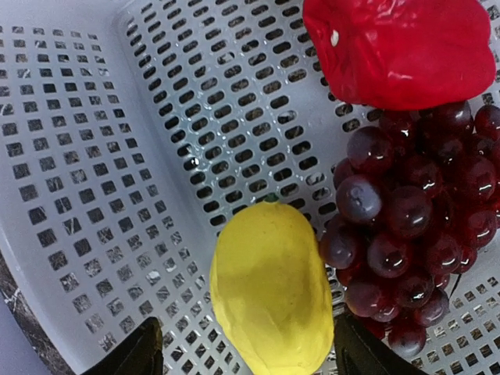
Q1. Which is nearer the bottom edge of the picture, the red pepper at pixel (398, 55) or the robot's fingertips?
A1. the robot's fingertips

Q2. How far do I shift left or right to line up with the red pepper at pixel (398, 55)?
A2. 5.0 centimeters right

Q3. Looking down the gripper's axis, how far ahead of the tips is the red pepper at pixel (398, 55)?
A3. 2.2 centimeters

